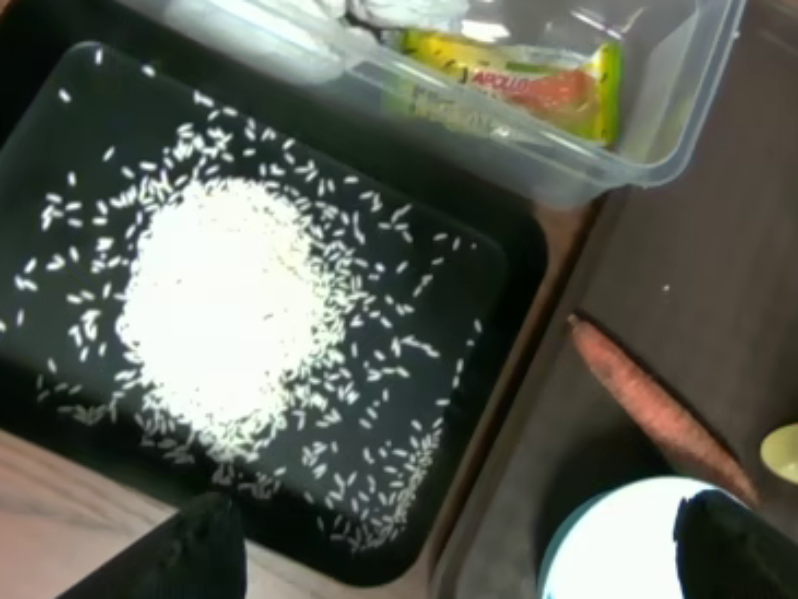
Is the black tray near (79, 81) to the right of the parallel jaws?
no

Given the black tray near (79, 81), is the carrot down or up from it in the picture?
down

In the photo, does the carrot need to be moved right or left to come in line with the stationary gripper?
left

